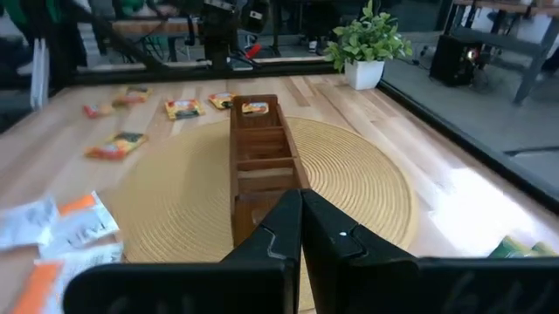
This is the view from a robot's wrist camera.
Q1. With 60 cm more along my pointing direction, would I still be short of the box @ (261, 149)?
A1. nope

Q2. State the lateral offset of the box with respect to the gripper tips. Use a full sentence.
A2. Lining my fingers up with the box takes a sideways move of 4 cm to the left.

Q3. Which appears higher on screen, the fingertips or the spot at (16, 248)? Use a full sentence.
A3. In the shot, the fingertips appear higher than the spot at (16, 248).

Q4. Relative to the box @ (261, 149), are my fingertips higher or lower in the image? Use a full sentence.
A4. In the image, the fingertips appear lower than the box @ (261, 149).

